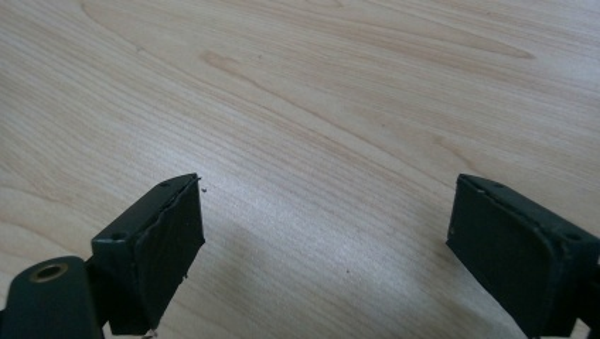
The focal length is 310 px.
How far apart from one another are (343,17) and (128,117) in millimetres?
115

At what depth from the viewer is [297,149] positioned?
12.8cm

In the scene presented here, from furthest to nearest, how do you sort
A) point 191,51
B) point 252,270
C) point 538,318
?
point 191,51
point 252,270
point 538,318

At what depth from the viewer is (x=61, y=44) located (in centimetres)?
16.5

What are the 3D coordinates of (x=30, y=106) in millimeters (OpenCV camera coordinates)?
(-132, -31, 150)

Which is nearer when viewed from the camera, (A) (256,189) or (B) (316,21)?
(A) (256,189)

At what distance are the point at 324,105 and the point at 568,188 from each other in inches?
3.84

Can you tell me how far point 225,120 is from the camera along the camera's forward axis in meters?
0.136

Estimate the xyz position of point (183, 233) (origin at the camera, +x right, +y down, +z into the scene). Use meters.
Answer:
(-0.031, 0.017, 0.081)

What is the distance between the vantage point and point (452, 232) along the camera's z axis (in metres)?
0.105

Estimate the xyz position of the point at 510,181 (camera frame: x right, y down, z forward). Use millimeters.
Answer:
(80, 5, 115)

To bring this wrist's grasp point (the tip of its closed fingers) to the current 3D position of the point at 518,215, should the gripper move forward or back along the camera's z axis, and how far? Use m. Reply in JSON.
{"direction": "back", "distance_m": 0.046}

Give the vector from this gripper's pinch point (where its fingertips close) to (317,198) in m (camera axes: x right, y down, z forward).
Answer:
(-0.002, 0.005, 0.007)

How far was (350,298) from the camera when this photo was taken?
0.342ft

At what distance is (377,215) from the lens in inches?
4.51

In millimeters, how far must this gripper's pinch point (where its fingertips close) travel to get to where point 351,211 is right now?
15

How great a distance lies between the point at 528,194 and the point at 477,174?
18 mm

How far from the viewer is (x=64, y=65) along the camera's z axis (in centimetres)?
15.9

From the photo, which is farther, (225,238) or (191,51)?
(191,51)

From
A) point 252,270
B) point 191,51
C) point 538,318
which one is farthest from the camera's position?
point 191,51

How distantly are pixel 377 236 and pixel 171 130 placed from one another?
98mm

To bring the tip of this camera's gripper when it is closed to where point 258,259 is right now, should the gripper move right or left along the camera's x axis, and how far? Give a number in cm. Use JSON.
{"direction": "left", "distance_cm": 2.4}

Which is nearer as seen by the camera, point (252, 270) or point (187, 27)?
point (252, 270)

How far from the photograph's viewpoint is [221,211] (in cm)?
12.0

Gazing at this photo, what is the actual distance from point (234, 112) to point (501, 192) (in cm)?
10.6

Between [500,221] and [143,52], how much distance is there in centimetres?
16.9

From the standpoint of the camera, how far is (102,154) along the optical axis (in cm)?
13.5
